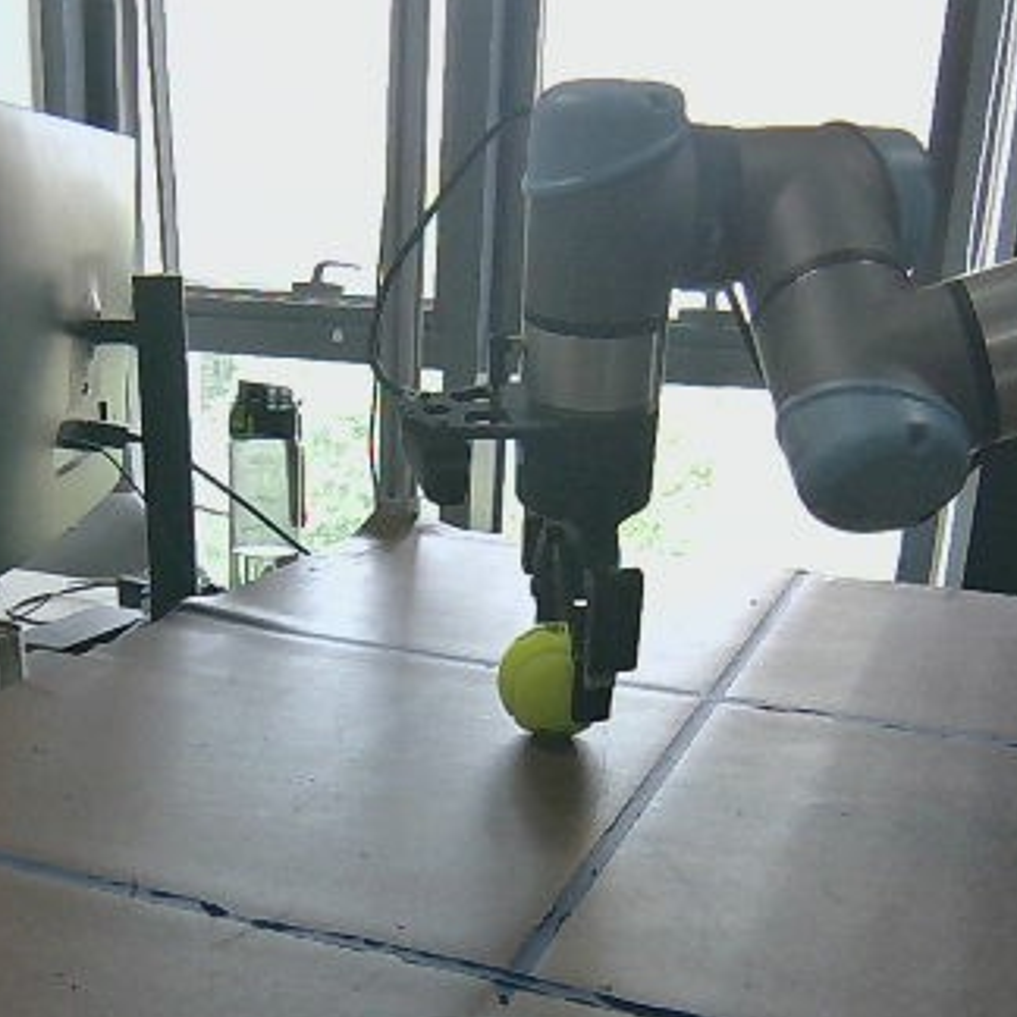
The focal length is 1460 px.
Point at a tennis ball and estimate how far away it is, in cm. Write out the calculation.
Position in the image: (535, 670)
Edge pixels: (528, 633), (549, 735)
Span in the image = sqrt((549 - 528)^2 + (735 - 633)^2) = 104 px
Physical span: about 5.9 cm
Depth = focal length * physical span / span in the image = 1460 * 5.9 / 104 = 82.8 cm
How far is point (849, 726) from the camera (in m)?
0.894
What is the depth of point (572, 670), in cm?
81.4
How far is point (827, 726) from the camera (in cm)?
89.2
